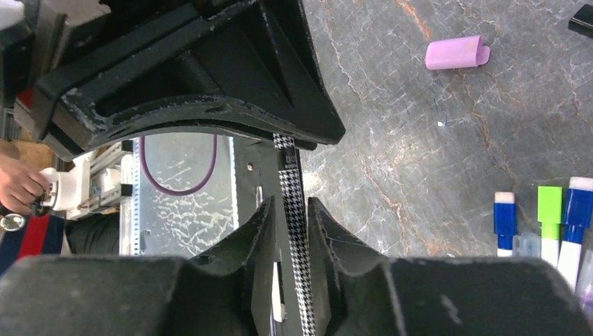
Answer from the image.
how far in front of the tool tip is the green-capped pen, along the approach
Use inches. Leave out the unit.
1.2
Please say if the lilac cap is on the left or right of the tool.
right
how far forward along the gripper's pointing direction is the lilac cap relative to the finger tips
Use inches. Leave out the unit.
5.5
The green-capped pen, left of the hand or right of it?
right
